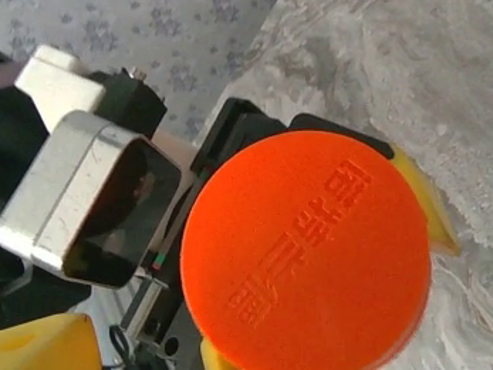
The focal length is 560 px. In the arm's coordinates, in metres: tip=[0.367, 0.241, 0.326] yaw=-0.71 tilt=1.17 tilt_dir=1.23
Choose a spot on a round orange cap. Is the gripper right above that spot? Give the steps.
Round orange cap: pixel (306, 259)
Spot straight below the gripper: (361, 346)
Gap right in the picture ~ -0.005 m
Gap up in the picture ~ 0.015 m
Picture right, in the arm's axes = (cos(yaw), sin(yaw)) = (cos(-0.71), sin(-0.71)) = (0.758, -0.652)
Picture up, in the arm's axes = (-sin(yaw), cos(yaw)) = (0.652, 0.758)
Move = gap right * picture right + gap up * picture up = -0.005 * (0.758, -0.652) + 0.015 * (0.652, 0.758) = (0.006, 0.015) m
Target = tip + move = (0.367, 0.241) + (0.006, 0.015) = (0.373, 0.256) m
Distance to move = sqrt(0.006**2 + 0.015**2) = 0.016 m
Lined up (within 0.02 m)? 0.016 < 0.02, so yes
